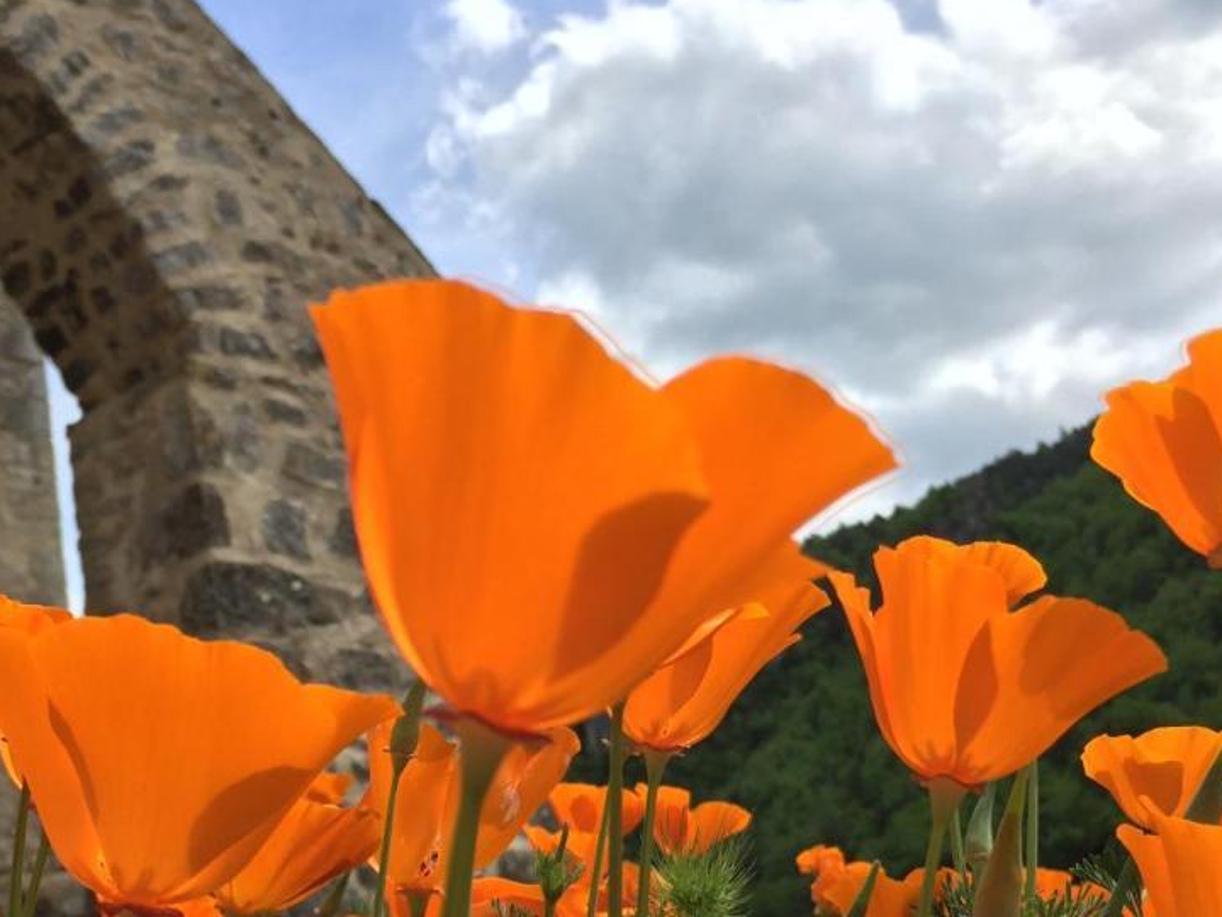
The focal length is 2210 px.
the poppy bud @ <1002, 882> range from camera = 0.39 m
breadth of the orange poppy flower @ <577, 542> = 0.07 m
distance between the orange poppy flower @ <577, 542> and the poppy bud @ <1002, 882> = 0.14 m
the orange poppy flower @ <577, 542> range from camera = 0.28 m
